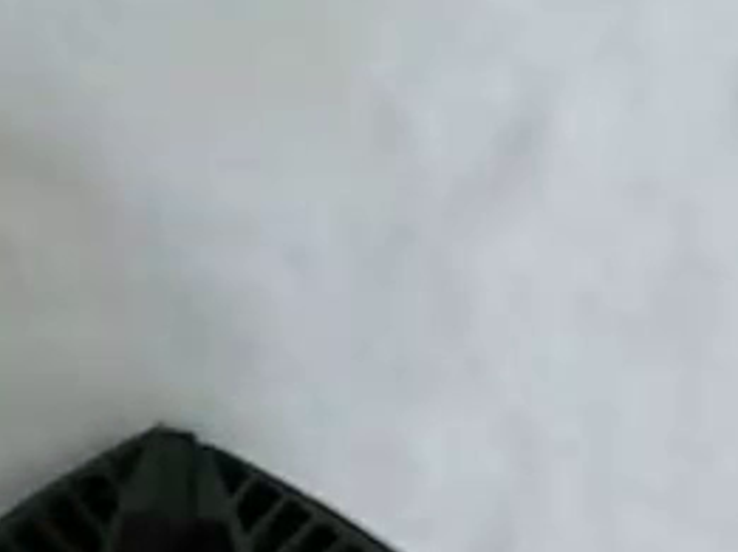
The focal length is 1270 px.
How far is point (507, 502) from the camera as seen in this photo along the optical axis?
0.399 ft

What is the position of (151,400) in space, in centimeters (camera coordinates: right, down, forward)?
(-2.0, 1.1, 11.6)

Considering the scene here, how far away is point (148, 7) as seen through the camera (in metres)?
0.11

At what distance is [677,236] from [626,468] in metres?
0.02

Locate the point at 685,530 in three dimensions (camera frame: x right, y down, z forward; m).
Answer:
(0.030, 0.024, 0.124)

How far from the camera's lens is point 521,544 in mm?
123

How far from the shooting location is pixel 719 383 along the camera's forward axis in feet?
0.39

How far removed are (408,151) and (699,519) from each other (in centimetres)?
4.5

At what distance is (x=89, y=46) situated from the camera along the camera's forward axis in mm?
107

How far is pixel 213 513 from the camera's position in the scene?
11.2cm

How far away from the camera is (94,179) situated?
0.361 feet

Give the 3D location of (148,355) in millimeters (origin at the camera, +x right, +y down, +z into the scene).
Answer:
(-20, 7, 115)

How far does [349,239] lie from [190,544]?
0.101ft

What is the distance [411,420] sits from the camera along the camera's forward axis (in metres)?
0.12

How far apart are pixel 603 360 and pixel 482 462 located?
0.01 meters

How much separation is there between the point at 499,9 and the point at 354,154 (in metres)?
0.02

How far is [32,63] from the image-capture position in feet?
0.35

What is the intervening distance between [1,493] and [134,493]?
0.62 inches
